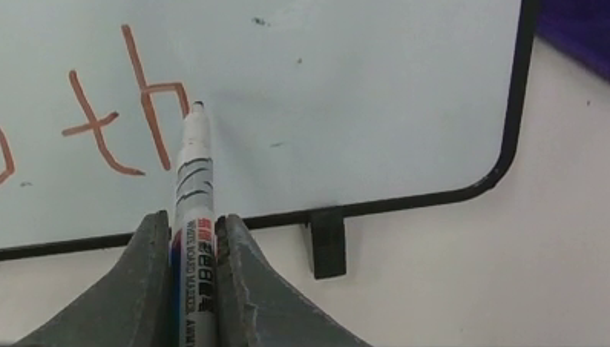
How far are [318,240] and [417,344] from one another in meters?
0.064

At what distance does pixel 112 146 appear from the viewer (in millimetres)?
222

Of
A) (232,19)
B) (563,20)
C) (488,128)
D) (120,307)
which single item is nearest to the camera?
(120,307)

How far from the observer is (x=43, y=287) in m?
0.264

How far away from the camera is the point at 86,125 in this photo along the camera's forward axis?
0.217 m

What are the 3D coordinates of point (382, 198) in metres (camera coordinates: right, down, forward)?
(0.027, 0.009, 0.250)

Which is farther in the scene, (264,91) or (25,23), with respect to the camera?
(264,91)

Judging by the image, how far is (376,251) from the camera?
11.54 inches

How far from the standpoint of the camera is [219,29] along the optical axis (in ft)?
0.673

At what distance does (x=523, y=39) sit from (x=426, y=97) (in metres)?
0.035

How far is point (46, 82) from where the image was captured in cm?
20.6

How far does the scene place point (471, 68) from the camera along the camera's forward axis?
0.224m

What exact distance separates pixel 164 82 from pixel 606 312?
0.209m

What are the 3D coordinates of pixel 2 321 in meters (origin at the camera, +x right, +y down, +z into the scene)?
(-0.123, 0.061, 0.257)

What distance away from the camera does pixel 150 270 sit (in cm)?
10.4

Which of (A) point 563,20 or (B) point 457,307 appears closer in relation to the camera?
(B) point 457,307

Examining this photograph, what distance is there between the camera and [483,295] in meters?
0.293

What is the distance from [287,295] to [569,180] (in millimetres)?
255

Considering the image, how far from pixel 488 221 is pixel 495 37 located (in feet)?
0.358

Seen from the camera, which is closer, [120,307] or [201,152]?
[120,307]

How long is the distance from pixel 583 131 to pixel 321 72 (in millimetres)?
168

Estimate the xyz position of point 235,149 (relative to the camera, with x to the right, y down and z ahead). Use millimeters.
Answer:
(-25, -8, 229)

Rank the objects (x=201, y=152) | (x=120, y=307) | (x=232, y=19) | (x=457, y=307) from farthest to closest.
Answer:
1. (x=457, y=307)
2. (x=232, y=19)
3. (x=201, y=152)
4. (x=120, y=307)
